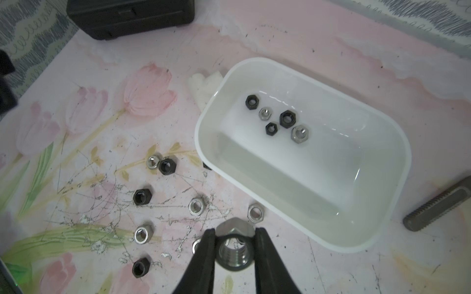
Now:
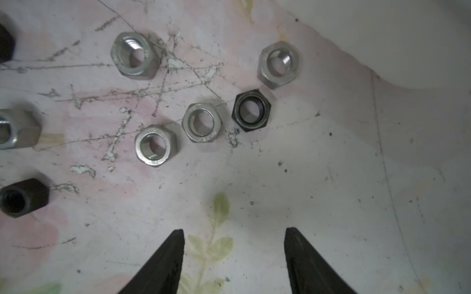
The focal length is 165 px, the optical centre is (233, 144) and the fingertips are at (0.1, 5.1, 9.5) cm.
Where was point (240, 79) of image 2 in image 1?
[240, 215]
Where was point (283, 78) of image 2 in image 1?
[256, 221]
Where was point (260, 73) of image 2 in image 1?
[248, 215]
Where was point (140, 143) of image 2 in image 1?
[193, 245]
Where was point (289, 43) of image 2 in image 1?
[260, 203]
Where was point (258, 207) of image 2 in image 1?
[248, 286]
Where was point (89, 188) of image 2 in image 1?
[167, 265]
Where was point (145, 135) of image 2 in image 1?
[197, 242]
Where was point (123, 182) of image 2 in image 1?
[183, 264]
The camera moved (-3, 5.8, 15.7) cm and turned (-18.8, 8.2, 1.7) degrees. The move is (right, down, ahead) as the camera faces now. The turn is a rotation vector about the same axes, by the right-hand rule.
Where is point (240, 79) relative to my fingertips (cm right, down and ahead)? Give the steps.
Match in image 1: (240, 215)
Lens distortion: small, but non-square pixels can throw off triangulation
Estimated depth ≈ 11.5 cm
Right of the camera ≈ 0.5 cm
Down from the camera ≈ -4.3 cm
Offset = (right, down, depth) - fingertips = (0.5, -4.3, 11.5) - (0.1, 5.1, 9.5) = (0.4, -9.4, 2.0) cm
Between the fingers? no
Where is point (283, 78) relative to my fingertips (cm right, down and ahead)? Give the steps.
Match in image 1: (256, 221)
Lens distortion: small, but non-square pixels can throw off triangulation
Estimated depth ≈ 10.4 cm
Right of the camera ≈ 3.2 cm
Down from the camera ≈ -3.9 cm
Offset = (right, down, depth) - fingertips = (3.2, -3.9, 10.4) - (0.1, 5.1, 9.5) = (3.1, -9.0, 0.9) cm
Between the fingers? no
